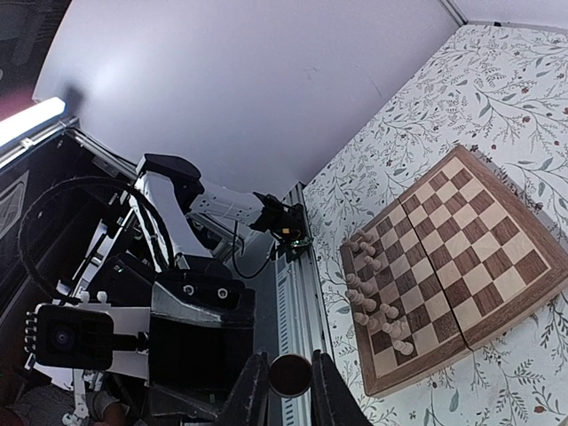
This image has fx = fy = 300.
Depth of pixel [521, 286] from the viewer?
9.6 inches
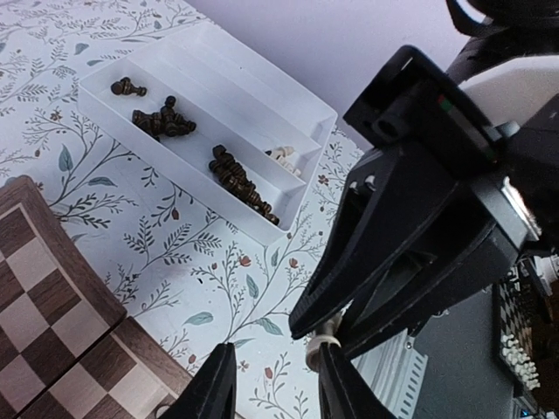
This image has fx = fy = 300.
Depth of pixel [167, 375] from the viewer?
6.8 inches
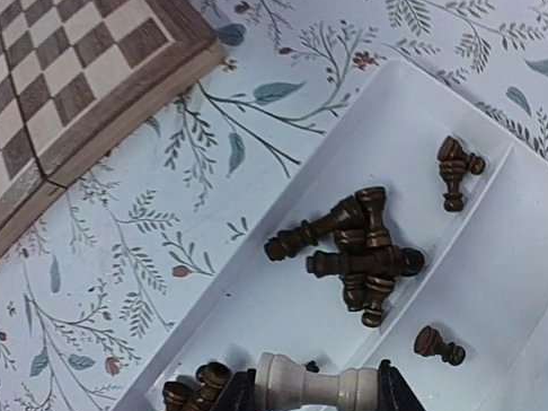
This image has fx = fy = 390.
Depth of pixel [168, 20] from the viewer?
9.0 inches
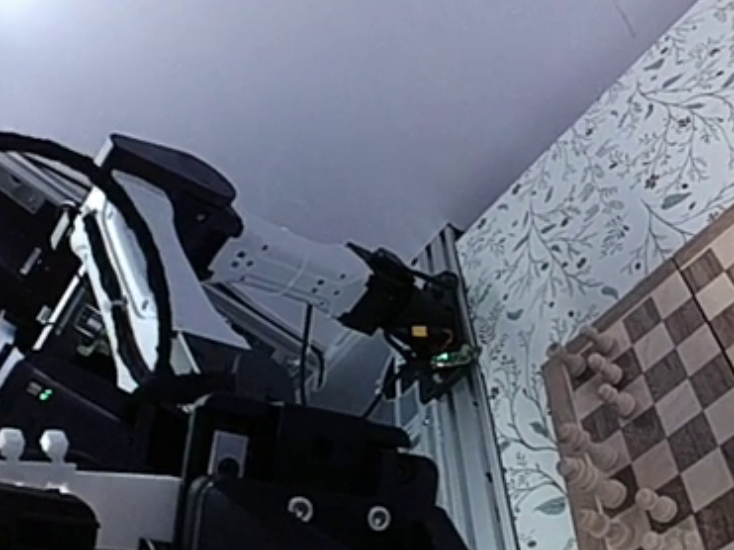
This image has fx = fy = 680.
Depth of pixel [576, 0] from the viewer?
30.9 inches
